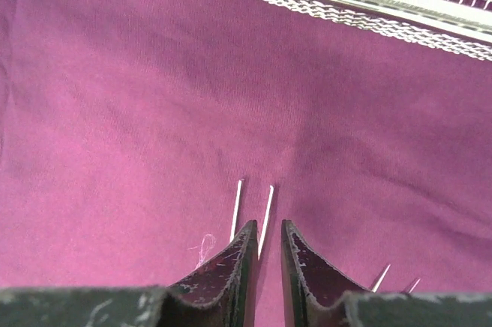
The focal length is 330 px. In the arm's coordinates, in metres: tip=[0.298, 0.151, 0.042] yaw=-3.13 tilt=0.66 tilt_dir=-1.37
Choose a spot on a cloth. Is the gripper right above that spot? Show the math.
Cloth: at (138, 101)
Going straight down, the gripper lands at: (277, 211)
Offset right in the image ≈ -0.072 m
Offset up in the image ≈ 0.057 m
Image right, in the arm's axes = (cos(yaw), sin(yaw)) = (cos(-3.13), sin(-3.13)) = (-1.000, -0.012)
Image up, in the arm's axes = (-sin(yaw), cos(yaw)) = (0.012, -1.000)
Move = offset right × image right + offset up × image up = -0.072 × (-1.000, -0.012) + 0.057 × (0.012, -1.000) = (0.073, -0.056) m
Target = tip + move = (0.298, 0.151) + (0.073, -0.056) = (0.371, 0.095) m
Length of the move = √(0.073² + (-0.056)²) = 0.092 m
Lined up (within 0.02 m)? 0.092 ≥ 0.02, so no
